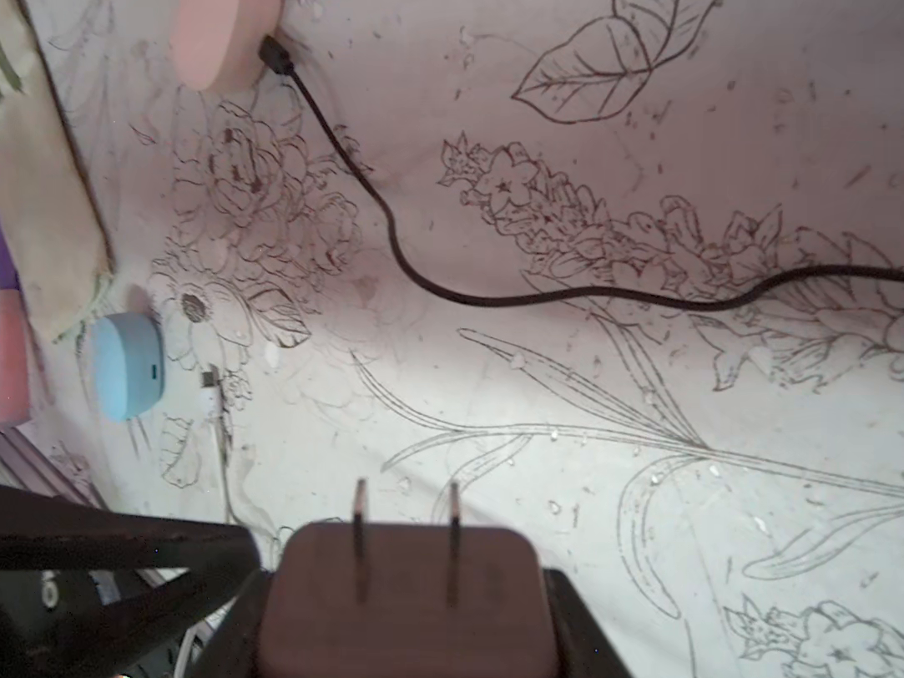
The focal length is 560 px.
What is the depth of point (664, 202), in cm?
15.4
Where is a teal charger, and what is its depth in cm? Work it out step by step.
Location: (128, 345)
Endpoints: (95, 369), (163, 363)
Apparent span = sqrt((163 - 95)^2 + (369 - 363)^2) = 68 px
Real span ≈ 3.9 cm
Depth = focal length * real span / apparent span = 560 * 3.9 / 68 = 32.1 cm
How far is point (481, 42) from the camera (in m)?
0.180
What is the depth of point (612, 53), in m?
0.156
